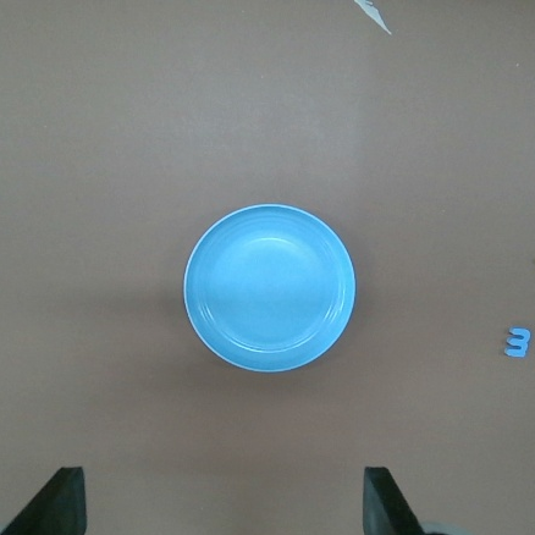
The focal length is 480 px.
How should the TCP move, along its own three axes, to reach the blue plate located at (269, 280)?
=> right by 2.6cm; up by 4.9cm; forward by 40.2cm
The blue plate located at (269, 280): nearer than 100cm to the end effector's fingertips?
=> yes
